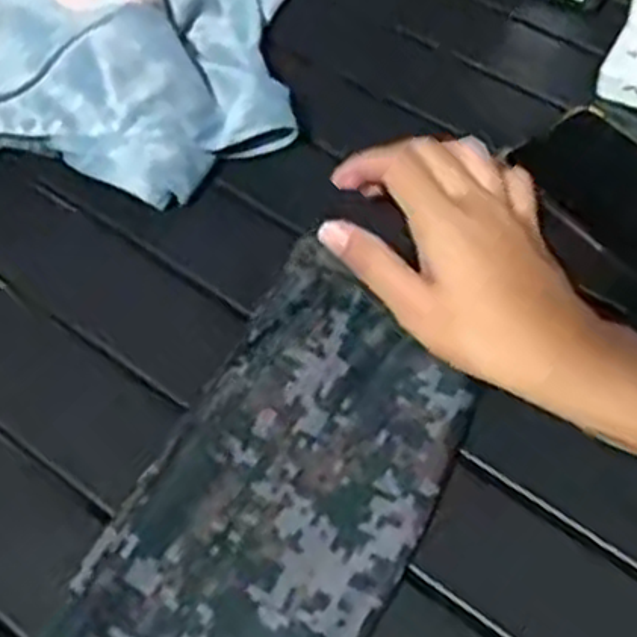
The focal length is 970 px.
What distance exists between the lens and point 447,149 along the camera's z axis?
440 mm

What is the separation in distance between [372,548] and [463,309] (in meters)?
0.10

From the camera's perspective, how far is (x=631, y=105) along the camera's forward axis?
0.57 meters

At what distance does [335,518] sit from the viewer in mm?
409

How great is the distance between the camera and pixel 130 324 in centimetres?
47.5

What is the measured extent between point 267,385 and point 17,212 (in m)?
0.17

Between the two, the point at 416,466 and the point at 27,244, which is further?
the point at 27,244

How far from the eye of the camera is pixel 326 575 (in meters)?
0.40

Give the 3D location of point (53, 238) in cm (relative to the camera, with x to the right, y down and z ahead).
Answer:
(-13.9, -4.2, 50.2)

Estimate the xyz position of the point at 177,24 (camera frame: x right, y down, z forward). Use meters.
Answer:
(-0.081, -0.169, 0.543)

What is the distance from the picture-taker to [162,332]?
0.47 metres

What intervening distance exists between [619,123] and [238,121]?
0.732 ft

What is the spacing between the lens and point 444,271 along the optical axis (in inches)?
16.05

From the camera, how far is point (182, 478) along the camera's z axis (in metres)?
0.42

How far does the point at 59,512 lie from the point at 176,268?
0.14 meters

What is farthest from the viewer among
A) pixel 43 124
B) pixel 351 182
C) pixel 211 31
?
pixel 211 31

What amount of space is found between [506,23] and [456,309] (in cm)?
27.6

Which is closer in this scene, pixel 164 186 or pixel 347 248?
pixel 347 248

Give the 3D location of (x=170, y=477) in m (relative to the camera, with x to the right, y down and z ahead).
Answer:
(-0.063, 0.067, 0.419)

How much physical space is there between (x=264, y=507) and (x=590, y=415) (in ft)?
0.46

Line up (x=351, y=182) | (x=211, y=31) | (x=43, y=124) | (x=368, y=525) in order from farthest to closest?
(x=211, y=31) → (x=43, y=124) → (x=351, y=182) → (x=368, y=525)

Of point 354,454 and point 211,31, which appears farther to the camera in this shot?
point 211,31

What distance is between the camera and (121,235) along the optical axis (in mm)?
507
